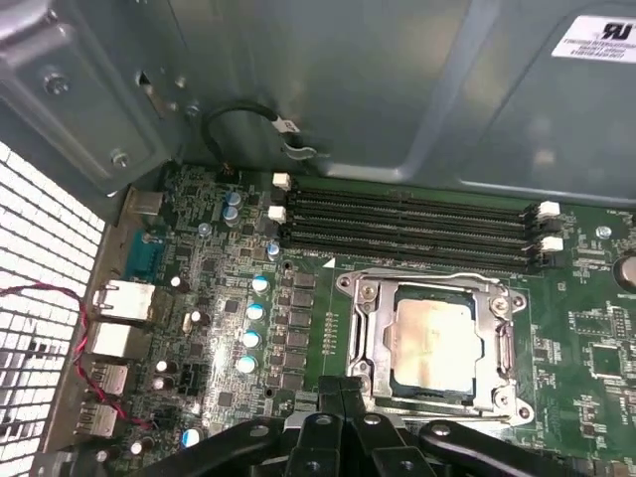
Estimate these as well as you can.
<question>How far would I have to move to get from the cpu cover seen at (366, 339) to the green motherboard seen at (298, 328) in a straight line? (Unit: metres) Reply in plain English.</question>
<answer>0.035m</answer>
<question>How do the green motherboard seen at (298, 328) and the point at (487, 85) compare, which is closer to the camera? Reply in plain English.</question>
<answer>The point at (487, 85) is in front.</answer>
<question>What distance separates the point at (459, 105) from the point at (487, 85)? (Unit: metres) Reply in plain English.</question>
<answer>The distance is about 0.015m.</answer>
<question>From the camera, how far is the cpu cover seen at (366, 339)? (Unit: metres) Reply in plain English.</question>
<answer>Close to 0.200m.</answer>
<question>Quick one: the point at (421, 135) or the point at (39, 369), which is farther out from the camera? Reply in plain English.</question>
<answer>The point at (421, 135) sits farther back.</answer>
